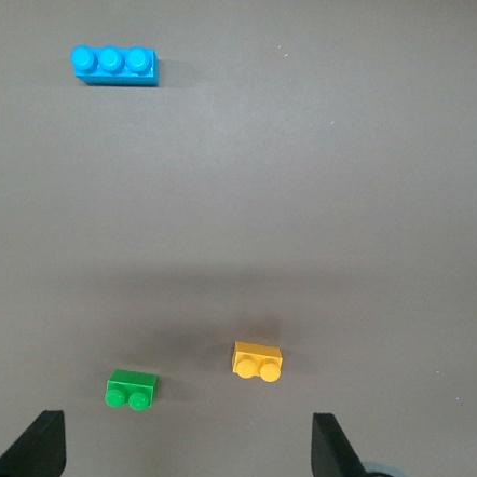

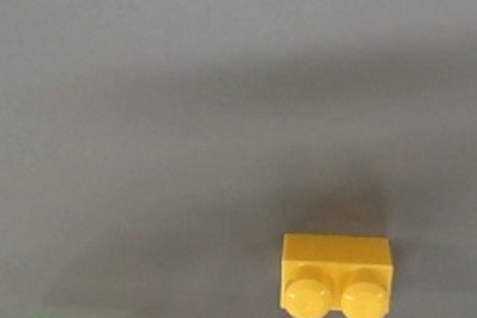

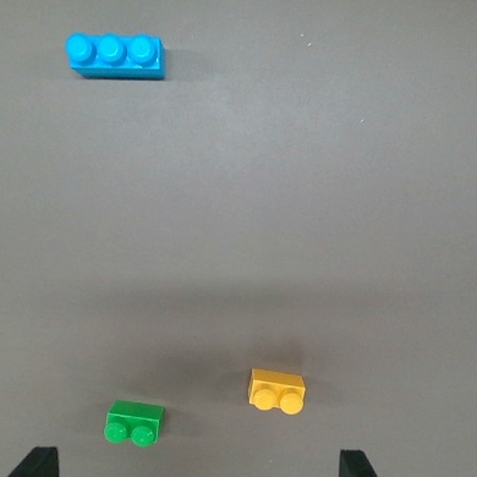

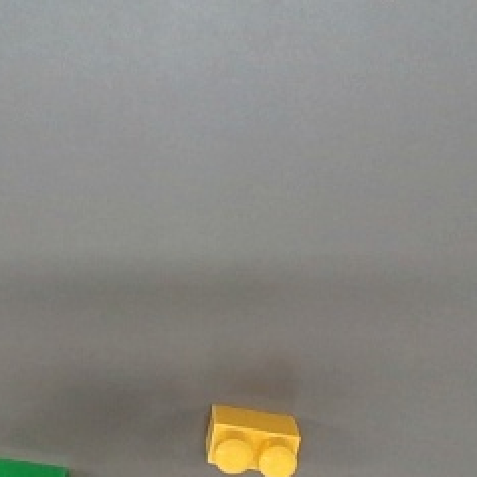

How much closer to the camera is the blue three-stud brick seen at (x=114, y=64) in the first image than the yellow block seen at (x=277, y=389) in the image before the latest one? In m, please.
0.082 m
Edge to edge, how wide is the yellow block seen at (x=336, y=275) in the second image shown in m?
~0.063 m
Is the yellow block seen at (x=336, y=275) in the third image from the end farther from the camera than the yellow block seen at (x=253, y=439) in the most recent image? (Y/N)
N
